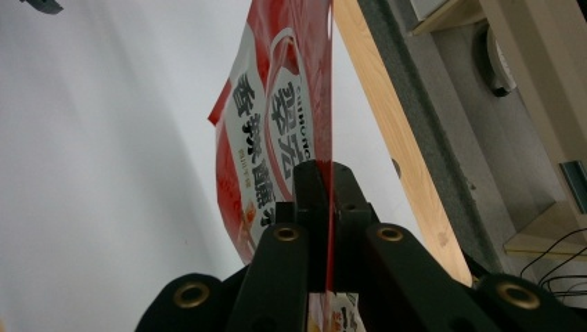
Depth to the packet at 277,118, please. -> Roughly 14.5 cm.
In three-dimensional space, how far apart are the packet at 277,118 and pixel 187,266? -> Roughly 25.6 cm.
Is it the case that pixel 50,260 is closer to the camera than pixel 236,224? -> No.
